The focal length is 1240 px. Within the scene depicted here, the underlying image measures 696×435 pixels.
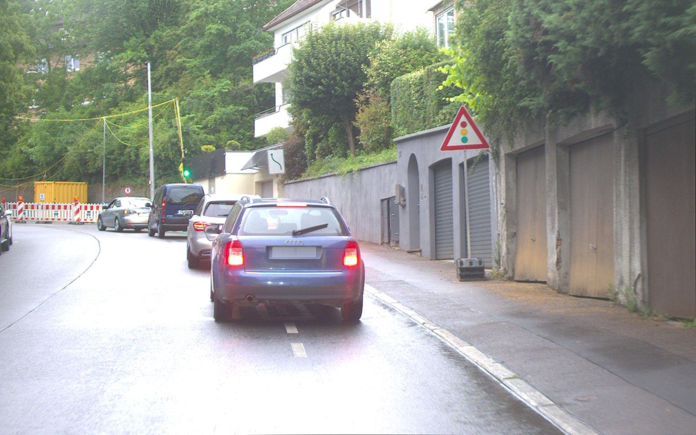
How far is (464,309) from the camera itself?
15.7 m

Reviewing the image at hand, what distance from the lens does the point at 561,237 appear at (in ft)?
57.3

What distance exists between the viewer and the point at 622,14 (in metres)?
10.7

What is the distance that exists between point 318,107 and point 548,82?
27.2 meters

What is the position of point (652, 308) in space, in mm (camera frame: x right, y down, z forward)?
(3417, 1053, 13847)

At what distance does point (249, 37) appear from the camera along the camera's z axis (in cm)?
7006

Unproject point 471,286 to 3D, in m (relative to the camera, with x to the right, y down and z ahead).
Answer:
(2.00, 1.15, 19.66)

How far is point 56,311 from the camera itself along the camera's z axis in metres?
15.7

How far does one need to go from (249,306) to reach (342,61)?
88.7 feet

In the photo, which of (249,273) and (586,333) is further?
(249,273)

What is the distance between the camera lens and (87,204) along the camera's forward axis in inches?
2526

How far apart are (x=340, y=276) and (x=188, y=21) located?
67.4m

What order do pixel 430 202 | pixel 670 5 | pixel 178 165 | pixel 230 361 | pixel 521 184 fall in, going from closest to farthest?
pixel 670 5
pixel 230 361
pixel 521 184
pixel 430 202
pixel 178 165

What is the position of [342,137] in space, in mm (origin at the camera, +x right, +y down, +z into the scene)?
(-102, -2552, 42188)

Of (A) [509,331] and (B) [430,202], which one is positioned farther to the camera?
(B) [430,202]

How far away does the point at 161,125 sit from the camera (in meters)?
65.4

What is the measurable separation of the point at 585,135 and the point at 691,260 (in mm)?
3879

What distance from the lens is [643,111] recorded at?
1405cm

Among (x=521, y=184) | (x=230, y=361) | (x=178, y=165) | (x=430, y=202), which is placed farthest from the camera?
(x=178, y=165)

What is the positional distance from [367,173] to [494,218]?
12.2m

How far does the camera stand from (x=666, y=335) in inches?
480

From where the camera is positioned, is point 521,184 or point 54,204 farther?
point 54,204

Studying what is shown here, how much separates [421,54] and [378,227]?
660cm
